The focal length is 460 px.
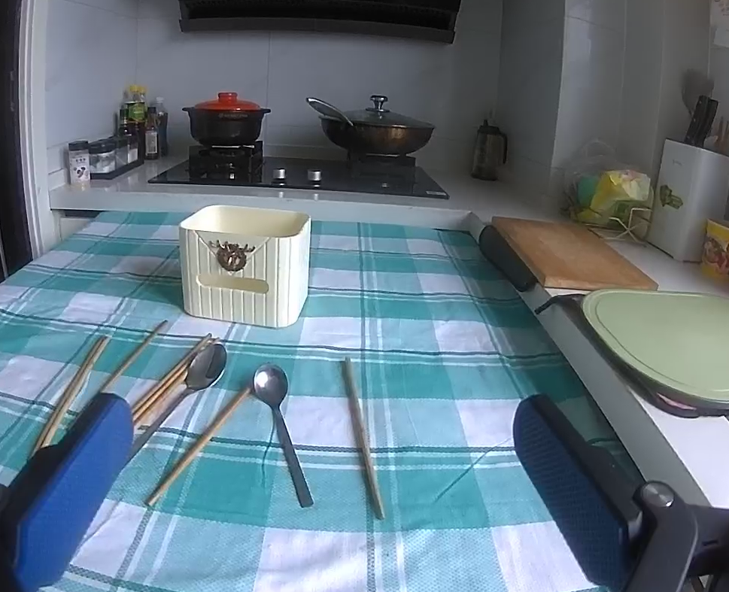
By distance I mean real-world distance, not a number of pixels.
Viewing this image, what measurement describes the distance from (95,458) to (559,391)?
20.68 inches

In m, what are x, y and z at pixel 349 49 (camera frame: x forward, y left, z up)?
(1.374, 0.037, 0.812)

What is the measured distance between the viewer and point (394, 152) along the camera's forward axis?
117.1cm

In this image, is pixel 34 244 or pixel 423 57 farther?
pixel 423 57

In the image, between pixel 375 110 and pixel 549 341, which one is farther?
pixel 375 110

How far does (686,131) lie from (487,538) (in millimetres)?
1047

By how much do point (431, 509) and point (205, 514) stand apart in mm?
182

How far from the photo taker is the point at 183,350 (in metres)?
0.527

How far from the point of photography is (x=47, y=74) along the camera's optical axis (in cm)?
82.5

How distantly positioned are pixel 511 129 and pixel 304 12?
0.743 meters

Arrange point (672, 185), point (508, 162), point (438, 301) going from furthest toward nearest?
1. point (508, 162)
2. point (672, 185)
3. point (438, 301)

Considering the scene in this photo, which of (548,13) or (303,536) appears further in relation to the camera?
(548,13)

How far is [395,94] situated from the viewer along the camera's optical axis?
56.90 inches

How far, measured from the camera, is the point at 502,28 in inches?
52.69

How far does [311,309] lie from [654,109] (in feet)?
3.004

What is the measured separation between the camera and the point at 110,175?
1.073 metres

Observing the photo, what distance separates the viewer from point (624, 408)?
415mm

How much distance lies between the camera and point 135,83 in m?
1.356

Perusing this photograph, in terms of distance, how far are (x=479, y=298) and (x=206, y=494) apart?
1.752 feet

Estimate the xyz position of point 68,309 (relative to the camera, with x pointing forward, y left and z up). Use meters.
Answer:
(0.569, 0.423, -0.027)

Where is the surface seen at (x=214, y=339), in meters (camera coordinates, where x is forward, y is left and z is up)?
(0.555, 0.186, -0.056)

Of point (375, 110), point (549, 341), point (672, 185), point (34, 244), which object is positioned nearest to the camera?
point (549, 341)

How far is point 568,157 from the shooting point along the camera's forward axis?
1065 mm
